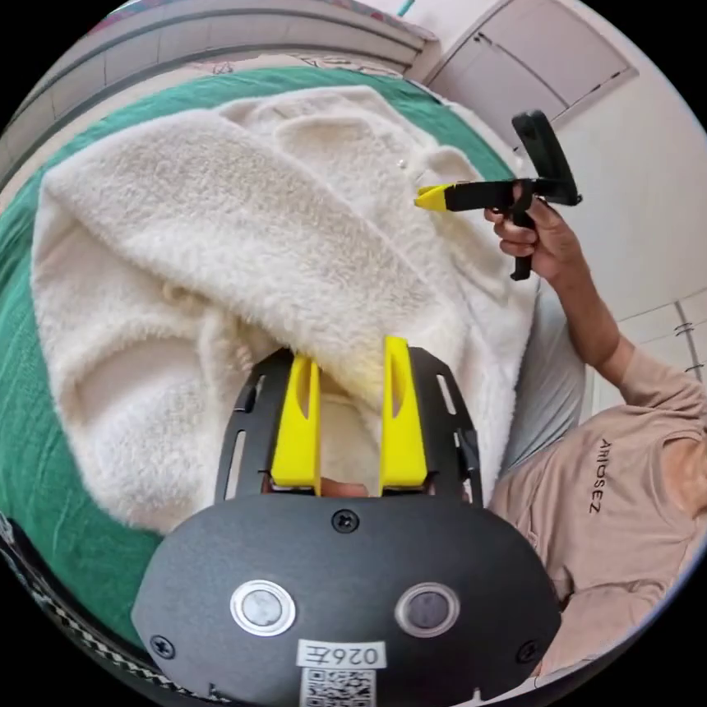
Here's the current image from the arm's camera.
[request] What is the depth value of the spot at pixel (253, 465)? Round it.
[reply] Around 6 centimeters
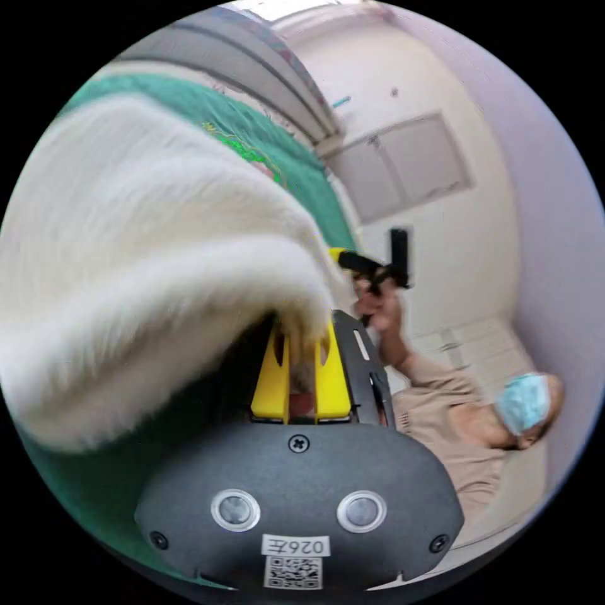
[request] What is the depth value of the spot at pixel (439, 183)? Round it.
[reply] Around 156 centimeters
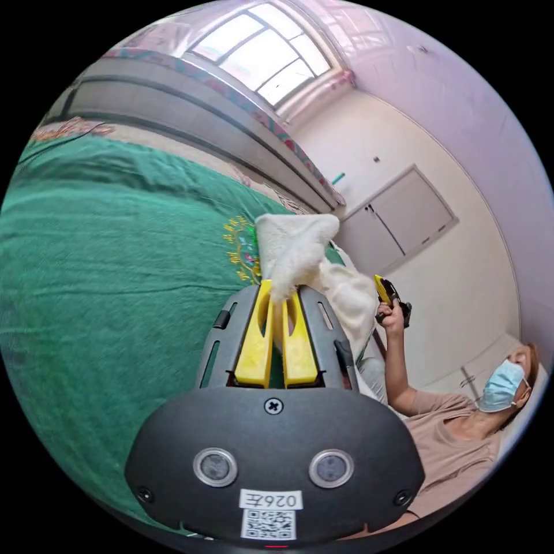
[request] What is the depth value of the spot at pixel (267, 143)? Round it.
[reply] Around 106 centimeters
